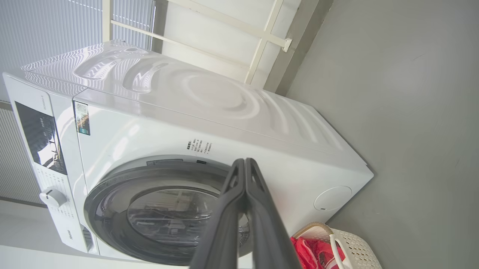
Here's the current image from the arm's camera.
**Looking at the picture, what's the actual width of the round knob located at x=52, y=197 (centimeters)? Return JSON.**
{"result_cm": 5.1}

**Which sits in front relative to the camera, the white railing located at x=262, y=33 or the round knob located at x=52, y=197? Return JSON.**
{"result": "round knob"}

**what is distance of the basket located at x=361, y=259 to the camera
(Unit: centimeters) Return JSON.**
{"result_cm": 39.5}

